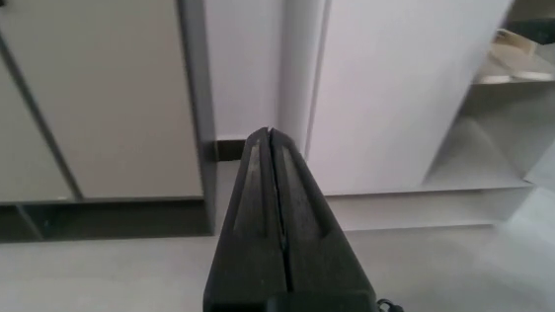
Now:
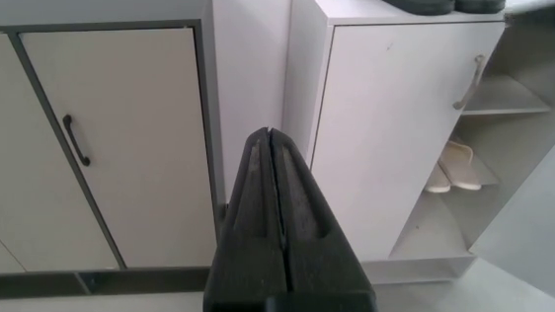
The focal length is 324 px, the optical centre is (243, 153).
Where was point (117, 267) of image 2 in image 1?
[70, 197]
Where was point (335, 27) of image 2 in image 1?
out of view
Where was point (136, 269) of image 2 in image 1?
[98, 200]
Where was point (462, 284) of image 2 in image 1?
[509, 229]
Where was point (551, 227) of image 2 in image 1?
out of view
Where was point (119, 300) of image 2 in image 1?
[81, 247]
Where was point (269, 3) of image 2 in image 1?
out of view
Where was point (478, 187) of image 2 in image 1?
[549, 76]
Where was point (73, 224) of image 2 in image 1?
[3, 125]
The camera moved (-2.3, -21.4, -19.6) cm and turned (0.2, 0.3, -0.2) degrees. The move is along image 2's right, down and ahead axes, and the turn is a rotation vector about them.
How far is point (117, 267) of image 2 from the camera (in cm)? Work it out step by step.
Match in image 1: (70, 197)
Lens distortion: small
Without the rotation = (70, 197) rotated by (-0.2, -0.3, 0.2) degrees = (68, 198)
Disparity in y = 198 − 267 = -69 px
Pixels from centre = 198 − 153 = 45 px
Depth = (focal length × move down − pixels from centre × move ahead) ÷ disparity = (324 × (-21.4) − 45 × (-19.6)) ÷ (-69) = (-6933.6 − (-882)) ÷ (-69) = -6051.6 ÷ (-69) = 87.7 cm
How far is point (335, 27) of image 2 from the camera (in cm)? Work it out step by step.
Match in image 1: out of view, so can't triangulate
Depth by eye ≈ 50.1 cm
